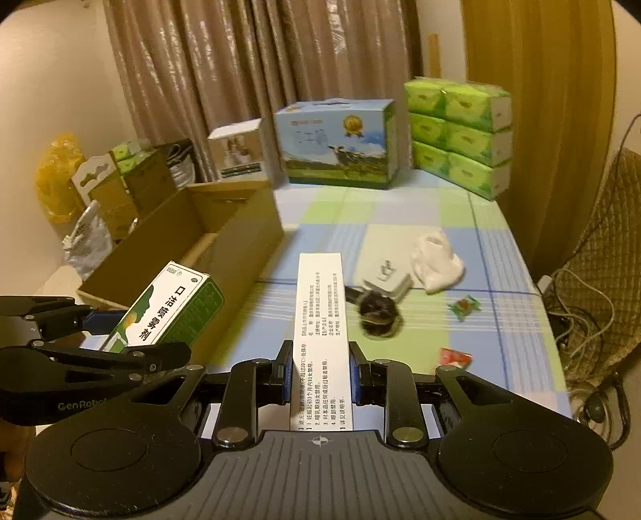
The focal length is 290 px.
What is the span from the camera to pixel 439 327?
0.388 metres

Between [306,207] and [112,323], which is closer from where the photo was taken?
[112,323]

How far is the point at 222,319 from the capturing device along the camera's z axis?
16.92 inches

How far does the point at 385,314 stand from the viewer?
0.385 m

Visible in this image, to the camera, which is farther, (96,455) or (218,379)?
(218,379)

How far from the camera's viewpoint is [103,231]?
3.515 ft

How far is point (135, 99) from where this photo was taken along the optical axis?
147.8cm

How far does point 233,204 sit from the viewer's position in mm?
580

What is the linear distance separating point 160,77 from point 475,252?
2.001 meters

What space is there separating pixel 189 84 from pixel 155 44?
42.6 cm

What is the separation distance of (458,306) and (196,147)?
5.771 ft

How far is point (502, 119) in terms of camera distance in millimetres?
479

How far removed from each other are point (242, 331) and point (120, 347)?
10.30 inches

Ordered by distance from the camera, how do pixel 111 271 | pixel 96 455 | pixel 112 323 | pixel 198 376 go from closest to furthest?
pixel 96 455 < pixel 198 376 < pixel 112 323 < pixel 111 271

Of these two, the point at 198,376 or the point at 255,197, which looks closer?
the point at 198,376

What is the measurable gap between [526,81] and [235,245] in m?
0.795

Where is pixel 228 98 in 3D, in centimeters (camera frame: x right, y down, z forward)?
(-52.6, -103.8, 146.4)

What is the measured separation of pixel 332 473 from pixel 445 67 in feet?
3.490

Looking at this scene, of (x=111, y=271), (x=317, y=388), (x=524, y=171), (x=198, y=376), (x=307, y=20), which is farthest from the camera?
(x=307, y=20)

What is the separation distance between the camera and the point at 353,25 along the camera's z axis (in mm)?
1077

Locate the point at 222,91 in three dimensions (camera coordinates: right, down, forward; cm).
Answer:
(-55.4, -106.5, 141.1)

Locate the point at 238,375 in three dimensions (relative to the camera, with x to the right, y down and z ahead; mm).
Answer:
(-25, 31, 87)

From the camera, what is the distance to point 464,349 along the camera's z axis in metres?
0.354
